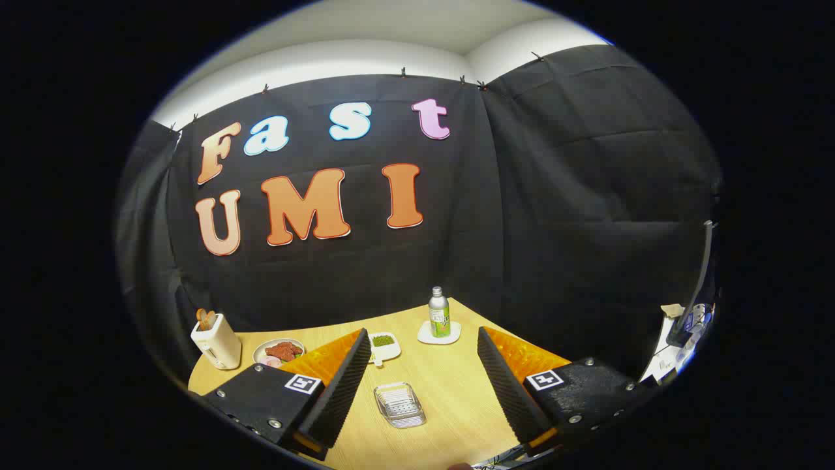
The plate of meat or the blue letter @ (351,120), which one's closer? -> the plate of meat
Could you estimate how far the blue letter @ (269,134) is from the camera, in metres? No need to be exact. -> about 0.64 meters
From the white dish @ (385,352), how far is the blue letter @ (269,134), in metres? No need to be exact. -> about 1.09 meters
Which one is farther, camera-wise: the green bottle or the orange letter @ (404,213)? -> the orange letter
